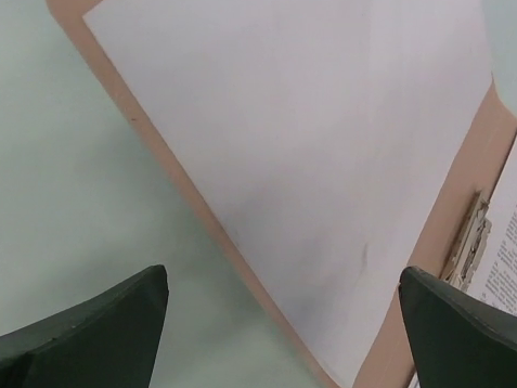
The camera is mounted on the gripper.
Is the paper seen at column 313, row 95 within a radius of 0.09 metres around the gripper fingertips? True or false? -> False
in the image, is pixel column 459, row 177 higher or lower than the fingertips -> Higher
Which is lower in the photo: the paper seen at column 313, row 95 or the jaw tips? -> The jaw tips
